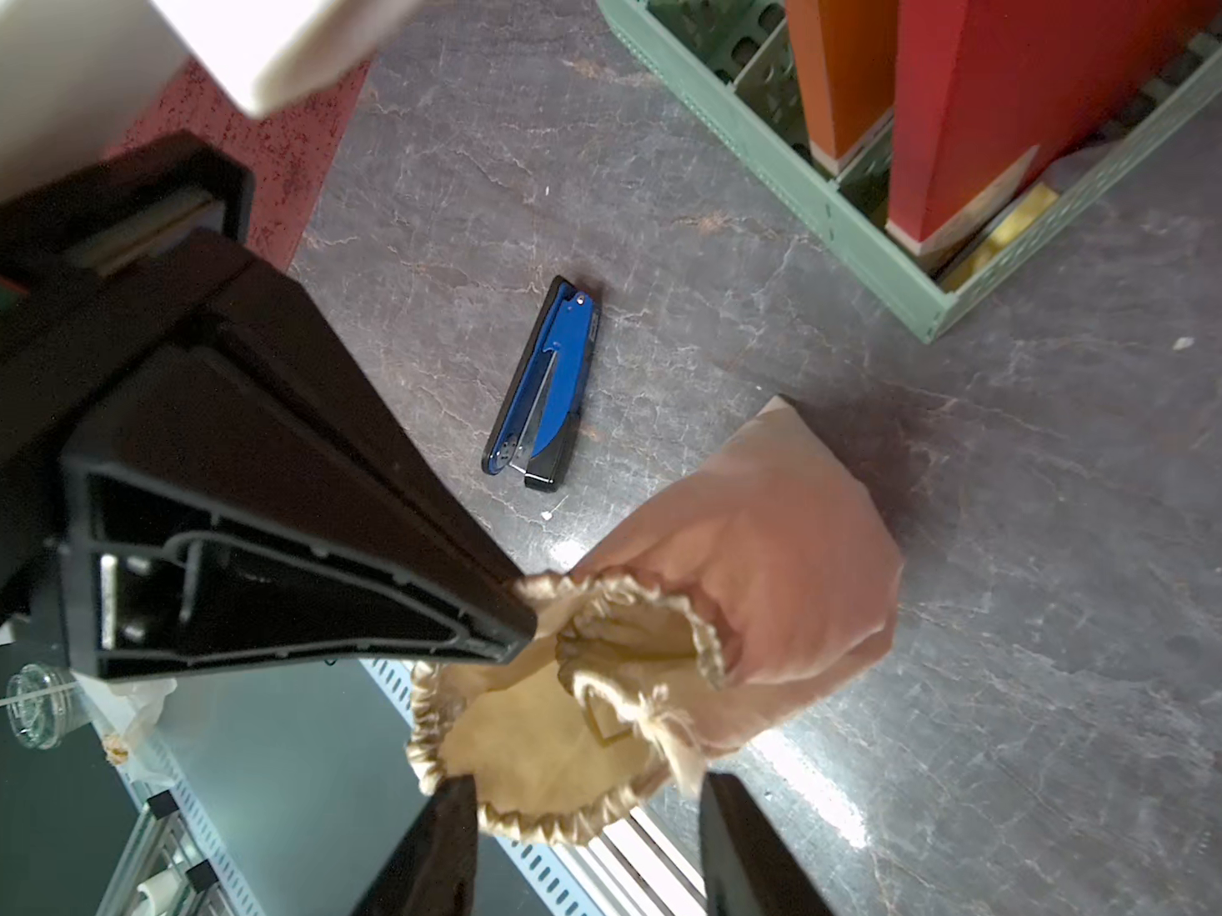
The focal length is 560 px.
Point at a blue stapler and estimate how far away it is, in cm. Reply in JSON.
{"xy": [537, 422], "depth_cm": 44.5}
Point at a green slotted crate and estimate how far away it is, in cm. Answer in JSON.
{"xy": [737, 81], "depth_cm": 30.5}
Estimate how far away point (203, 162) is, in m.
0.110
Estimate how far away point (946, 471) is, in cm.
34.5
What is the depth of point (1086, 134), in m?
0.279
